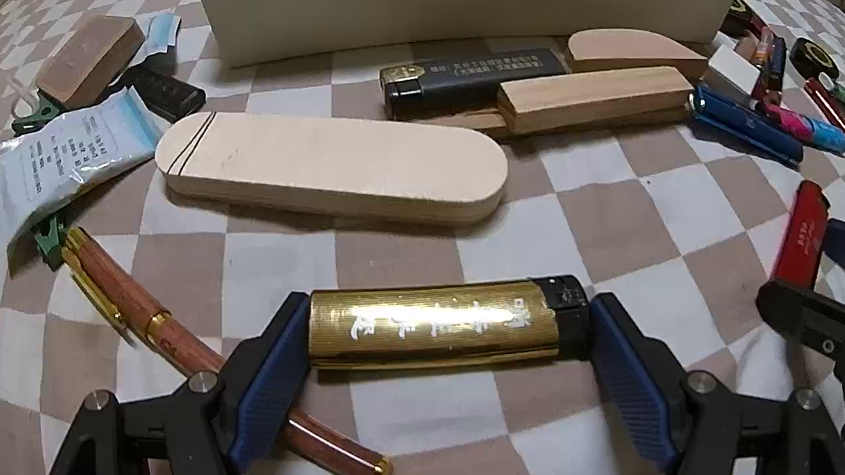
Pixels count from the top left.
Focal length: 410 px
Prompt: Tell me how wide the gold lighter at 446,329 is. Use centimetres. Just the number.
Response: 2.3

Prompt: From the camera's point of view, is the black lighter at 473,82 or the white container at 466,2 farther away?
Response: white container

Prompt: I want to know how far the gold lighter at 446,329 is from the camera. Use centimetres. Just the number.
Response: 10.3

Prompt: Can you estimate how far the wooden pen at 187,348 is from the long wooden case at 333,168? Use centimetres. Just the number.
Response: 7.4

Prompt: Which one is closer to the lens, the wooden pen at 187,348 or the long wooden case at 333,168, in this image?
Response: wooden pen

